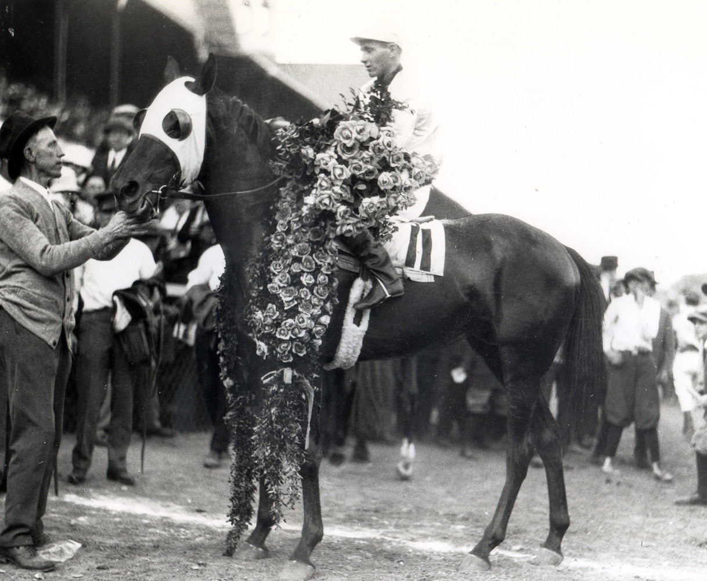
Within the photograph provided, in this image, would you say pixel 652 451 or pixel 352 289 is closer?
pixel 352 289

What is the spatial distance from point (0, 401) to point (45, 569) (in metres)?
1.49

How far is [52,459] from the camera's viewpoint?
14.0 feet

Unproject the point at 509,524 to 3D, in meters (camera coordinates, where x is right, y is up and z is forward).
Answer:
(1.10, -1.64, 5.06)

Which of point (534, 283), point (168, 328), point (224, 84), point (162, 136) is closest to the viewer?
point (162, 136)

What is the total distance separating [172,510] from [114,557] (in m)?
1.09

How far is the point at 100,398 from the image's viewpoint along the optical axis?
19.9 ft

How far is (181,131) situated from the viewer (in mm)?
3797

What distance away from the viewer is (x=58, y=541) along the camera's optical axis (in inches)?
165

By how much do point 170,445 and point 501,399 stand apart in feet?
11.0

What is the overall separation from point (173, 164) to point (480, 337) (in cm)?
221

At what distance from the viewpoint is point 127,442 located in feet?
19.5

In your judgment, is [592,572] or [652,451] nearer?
[592,572]

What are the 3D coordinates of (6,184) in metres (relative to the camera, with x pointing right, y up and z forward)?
(-2.99, 0.91, 6.20)

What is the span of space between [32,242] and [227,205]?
1.03 metres

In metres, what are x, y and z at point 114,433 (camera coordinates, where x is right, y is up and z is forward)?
(-1.96, -1.17, 5.91)

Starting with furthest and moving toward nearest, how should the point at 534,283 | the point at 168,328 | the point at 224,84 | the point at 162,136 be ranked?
the point at 168,328, the point at 224,84, the point at 534,283, the point at 162,136

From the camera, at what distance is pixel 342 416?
22.2 feet

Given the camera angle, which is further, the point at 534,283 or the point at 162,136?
the point at 534,283

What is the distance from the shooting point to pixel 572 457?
705 cm

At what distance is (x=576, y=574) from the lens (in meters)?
4.16

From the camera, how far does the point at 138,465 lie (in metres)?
6.38

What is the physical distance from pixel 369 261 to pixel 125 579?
2.13 meters
